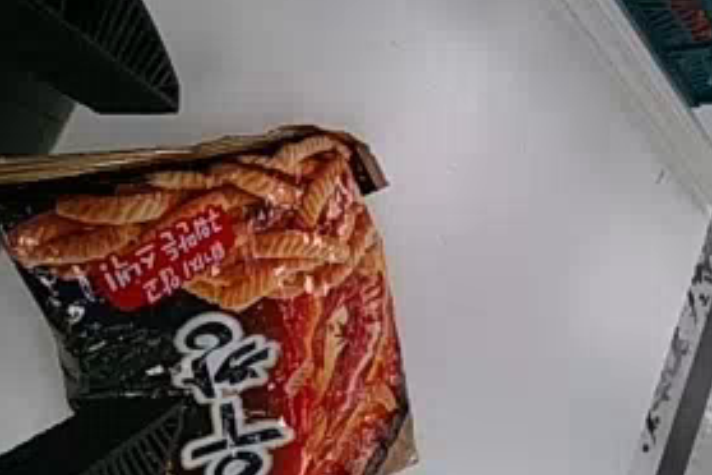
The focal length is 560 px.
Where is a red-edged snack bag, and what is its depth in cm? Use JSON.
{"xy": [197, 251], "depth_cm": 20.8}
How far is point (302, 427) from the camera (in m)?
0.255
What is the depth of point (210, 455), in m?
0.239
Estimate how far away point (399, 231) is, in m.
0.337
